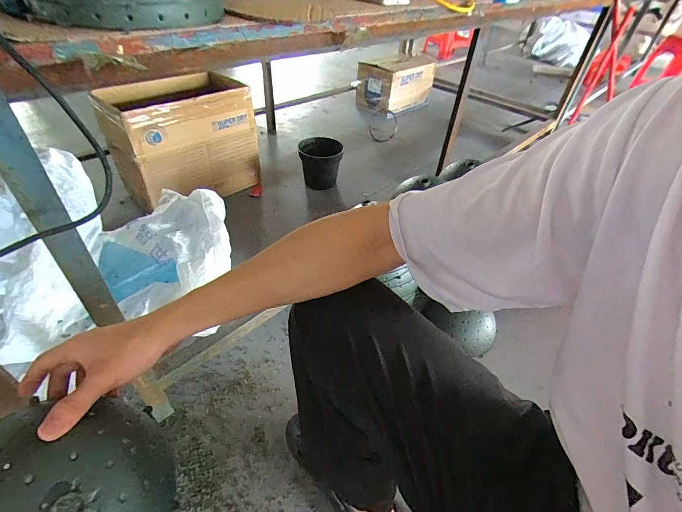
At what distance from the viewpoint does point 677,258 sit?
0.685ft

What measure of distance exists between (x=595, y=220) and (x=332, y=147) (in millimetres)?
1496

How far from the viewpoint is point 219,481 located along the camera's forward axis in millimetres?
695

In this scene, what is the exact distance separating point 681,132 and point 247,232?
4.007 ft

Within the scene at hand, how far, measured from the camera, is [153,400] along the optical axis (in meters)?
0.727

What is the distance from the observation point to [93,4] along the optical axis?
13.89 inches

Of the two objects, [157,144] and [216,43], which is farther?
[157,144]

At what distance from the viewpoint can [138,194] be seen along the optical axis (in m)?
1.452

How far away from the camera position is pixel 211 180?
147.5cm

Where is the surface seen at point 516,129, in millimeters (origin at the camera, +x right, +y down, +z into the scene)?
(1126, -810, 2224)

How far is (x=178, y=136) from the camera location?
1267 mm

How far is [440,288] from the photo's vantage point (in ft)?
1.171

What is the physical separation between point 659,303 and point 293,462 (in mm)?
713

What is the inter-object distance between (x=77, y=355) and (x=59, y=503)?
0.423 feet

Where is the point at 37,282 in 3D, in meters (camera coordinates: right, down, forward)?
(-0.516, 0.044, 0.590)

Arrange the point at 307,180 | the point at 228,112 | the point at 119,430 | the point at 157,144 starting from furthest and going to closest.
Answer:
the point at 307,180 > the point at 228,112 > the point at 157,144 > the point at 119,430

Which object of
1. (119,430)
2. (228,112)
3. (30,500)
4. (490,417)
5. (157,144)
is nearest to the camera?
(30,500)

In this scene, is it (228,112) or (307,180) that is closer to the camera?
(228,112)

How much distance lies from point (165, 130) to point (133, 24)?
3.089 feet

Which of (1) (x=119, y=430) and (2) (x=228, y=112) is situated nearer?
(1) (x=119, y=430)

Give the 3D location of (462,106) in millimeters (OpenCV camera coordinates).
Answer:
(409, -503, 1170)

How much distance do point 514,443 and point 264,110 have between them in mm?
2135

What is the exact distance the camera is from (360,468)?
515mm
